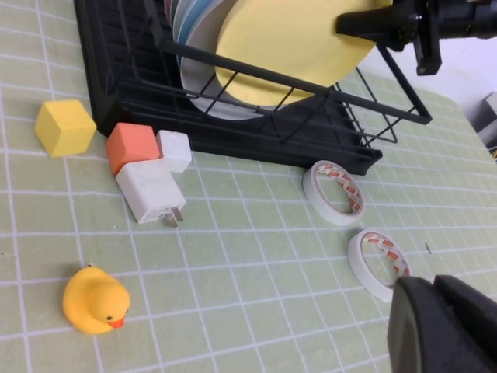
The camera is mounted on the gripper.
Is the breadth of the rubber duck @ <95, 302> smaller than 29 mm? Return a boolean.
false

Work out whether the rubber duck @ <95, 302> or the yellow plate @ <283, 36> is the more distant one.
the yellow plate

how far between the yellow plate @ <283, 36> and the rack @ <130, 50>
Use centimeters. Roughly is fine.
15 cm

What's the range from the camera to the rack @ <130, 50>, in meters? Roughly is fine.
0.44 m

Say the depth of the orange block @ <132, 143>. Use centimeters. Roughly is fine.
43 cm

